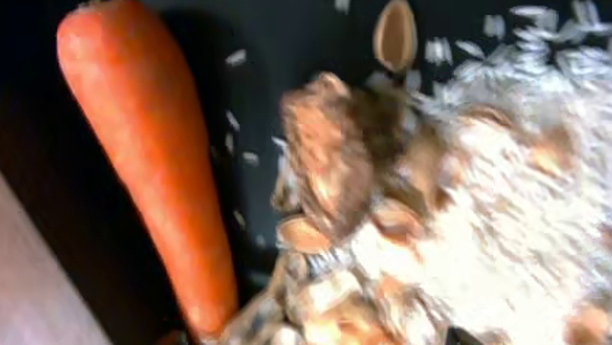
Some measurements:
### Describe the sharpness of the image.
Blurry, with soft detail.

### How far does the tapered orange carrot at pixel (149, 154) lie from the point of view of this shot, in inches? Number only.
5.1

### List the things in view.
There is an orange carrot, scattered white rice-like grains, some brown shell-like pieces and a pale blurred edge at the lower left, on a dark surface.

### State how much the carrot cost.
I can't tell what the carrot cost from the photo.

